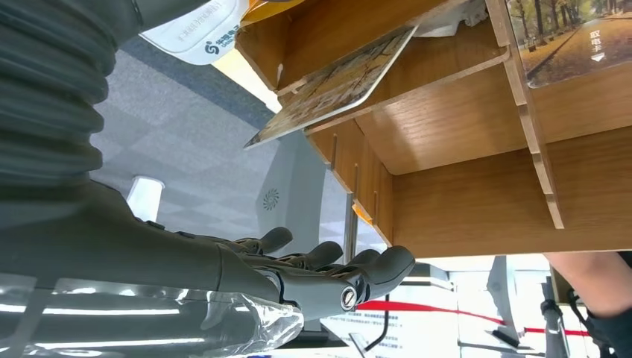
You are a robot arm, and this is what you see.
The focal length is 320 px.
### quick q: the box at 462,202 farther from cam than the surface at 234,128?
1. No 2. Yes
1

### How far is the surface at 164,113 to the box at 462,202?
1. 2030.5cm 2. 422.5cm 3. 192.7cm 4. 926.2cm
3

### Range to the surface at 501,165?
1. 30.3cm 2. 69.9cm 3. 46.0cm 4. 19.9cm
4

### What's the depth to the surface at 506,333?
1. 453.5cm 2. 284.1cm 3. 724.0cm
2

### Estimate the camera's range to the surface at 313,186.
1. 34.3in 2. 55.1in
2

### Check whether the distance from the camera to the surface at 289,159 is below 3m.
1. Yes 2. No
1

